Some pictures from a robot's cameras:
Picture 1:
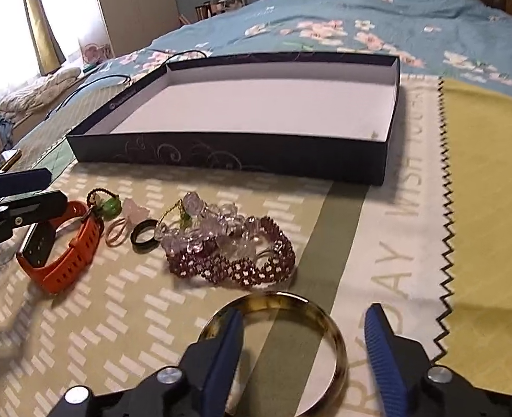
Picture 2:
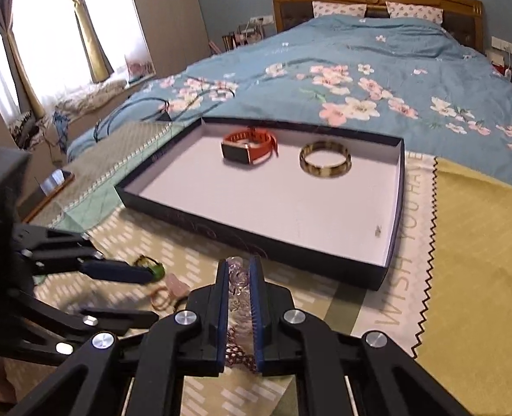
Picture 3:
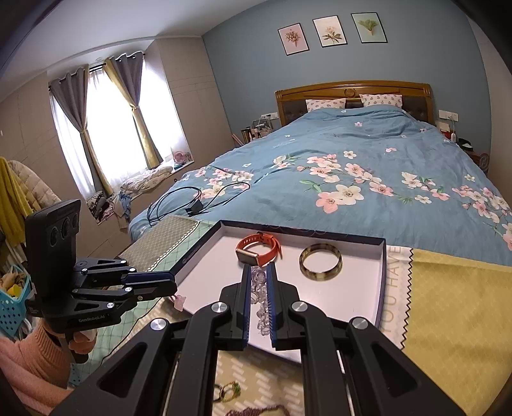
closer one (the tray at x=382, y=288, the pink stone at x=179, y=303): tray
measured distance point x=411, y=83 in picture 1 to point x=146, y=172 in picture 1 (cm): 27
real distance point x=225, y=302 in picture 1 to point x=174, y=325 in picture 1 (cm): 3
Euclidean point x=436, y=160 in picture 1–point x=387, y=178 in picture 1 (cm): 4
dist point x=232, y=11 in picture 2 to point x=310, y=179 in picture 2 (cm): 272
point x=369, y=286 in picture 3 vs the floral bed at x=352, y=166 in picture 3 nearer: point x=369, y=286 in picture 3
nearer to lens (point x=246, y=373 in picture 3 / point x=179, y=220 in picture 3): point x=246, y=373 in picture 3
